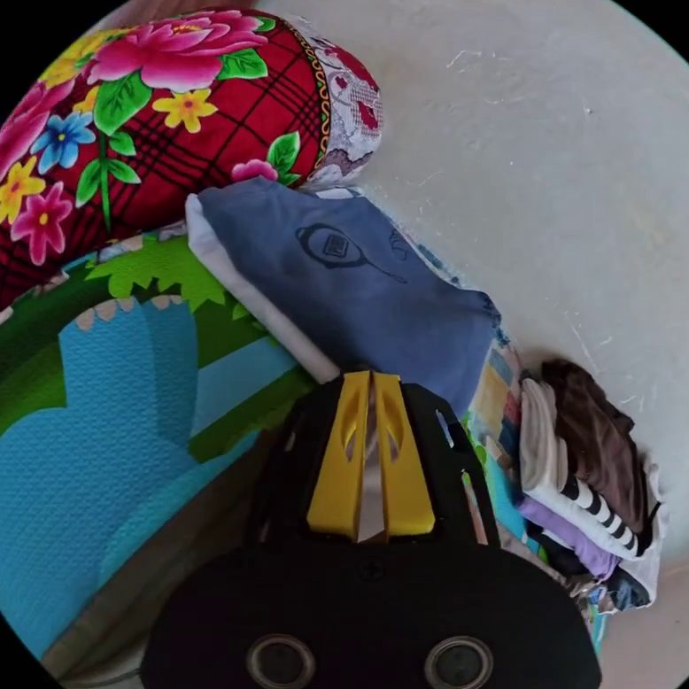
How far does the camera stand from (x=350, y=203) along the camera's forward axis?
0.361m

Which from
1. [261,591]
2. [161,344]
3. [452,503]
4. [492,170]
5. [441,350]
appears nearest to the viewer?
[261,591]

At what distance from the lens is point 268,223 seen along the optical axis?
0.843 feet

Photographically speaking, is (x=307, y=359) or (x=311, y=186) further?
(x=311, y=186)

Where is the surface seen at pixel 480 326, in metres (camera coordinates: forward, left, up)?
(0.312, -0.185, 0.029)

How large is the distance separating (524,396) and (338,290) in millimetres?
400

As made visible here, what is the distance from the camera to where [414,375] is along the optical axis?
0.222 m

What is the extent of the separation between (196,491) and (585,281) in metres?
0.608

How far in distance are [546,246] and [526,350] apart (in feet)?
0.722

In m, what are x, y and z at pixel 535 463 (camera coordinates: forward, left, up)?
(0.242, -0.252, -0.151)

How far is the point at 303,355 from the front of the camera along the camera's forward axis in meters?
0.221

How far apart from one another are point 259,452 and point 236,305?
13.6 centimetres

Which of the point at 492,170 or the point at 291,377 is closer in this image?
the point at 291,377

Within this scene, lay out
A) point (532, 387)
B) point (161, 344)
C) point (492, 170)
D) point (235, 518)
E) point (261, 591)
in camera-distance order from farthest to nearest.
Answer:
1. point (532, 387)
2. point (492, 170)
3. point (161, 344)
4. point (235, 518)
5. point (261, 591)

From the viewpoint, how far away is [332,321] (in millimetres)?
232

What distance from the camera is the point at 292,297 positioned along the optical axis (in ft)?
0.768

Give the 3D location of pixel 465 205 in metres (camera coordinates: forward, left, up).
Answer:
(0.405, -0.220, 0.273)

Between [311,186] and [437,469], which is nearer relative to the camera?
[437,469]

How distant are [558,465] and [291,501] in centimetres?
35.1

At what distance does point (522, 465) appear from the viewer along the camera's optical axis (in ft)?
0.858

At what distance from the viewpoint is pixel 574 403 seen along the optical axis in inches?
11.66

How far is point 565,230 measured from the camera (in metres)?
0.306

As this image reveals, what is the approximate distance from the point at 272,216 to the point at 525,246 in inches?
16.68
